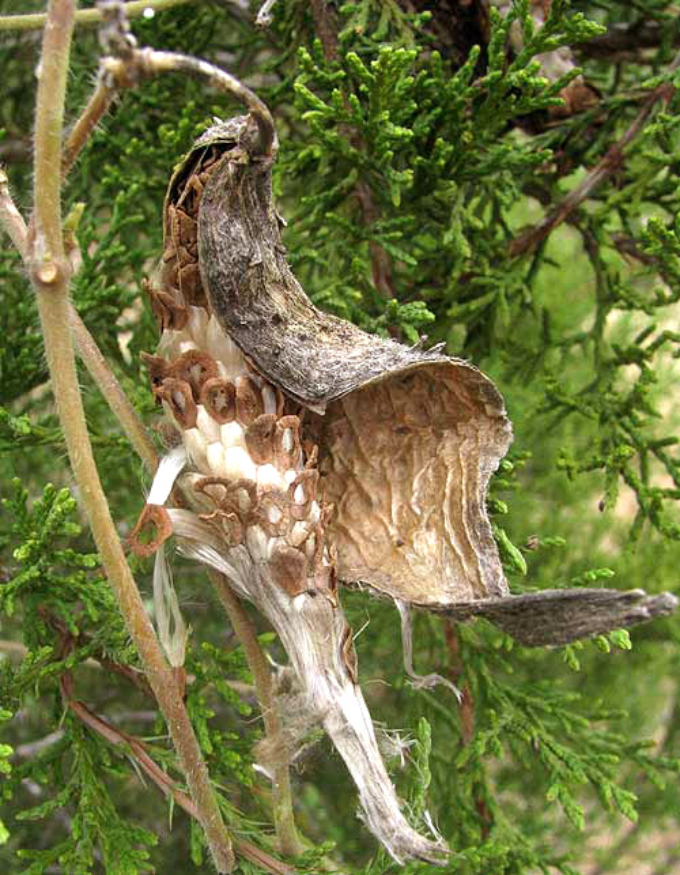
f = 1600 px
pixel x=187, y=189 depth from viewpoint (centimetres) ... 23
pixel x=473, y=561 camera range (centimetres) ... 24
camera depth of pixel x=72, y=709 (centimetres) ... 30
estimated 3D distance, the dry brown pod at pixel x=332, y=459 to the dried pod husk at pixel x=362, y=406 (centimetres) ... 1
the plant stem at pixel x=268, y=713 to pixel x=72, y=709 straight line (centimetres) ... 7
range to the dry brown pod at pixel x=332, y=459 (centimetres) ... 25
